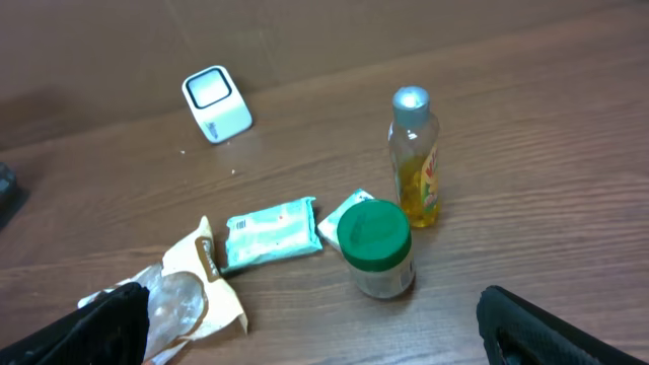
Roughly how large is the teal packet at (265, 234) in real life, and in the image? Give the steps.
True size ≈ 11.6 cm
Opposite edges: (225, 244), (313, 224)
Size in pixels = sqrt((313 - 225)^2 + (244 - 224)^2) = 90 px
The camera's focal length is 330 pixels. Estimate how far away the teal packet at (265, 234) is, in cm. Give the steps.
Depth = focal length * true size / size in pixels = 330 * 11.6 / 90 = 42.5 cm
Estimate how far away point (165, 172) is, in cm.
58.7
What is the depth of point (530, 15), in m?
0.581
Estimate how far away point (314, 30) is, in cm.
61.4
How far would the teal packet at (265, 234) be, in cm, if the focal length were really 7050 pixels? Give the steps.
Depth = focal length * true size / size in pixels = 7050 * 11.6 / 90 = 908.7 cm
